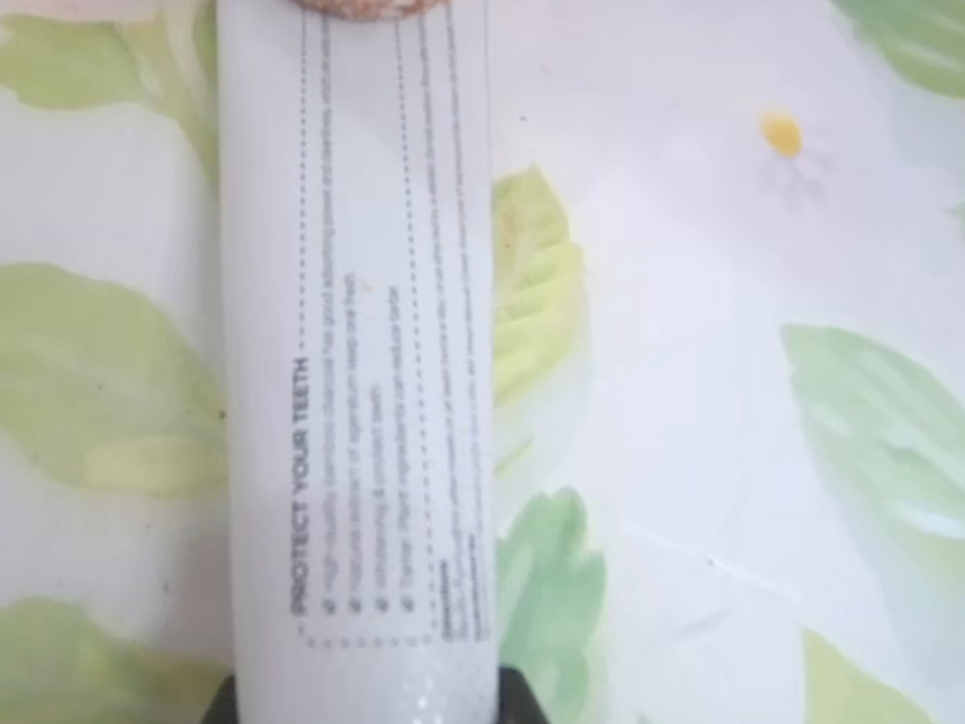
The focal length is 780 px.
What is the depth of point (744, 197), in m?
0.13
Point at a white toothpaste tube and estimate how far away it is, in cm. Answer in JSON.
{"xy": [352, 106], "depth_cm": 11.7}
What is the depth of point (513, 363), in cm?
11.6
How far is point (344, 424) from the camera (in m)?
0.10
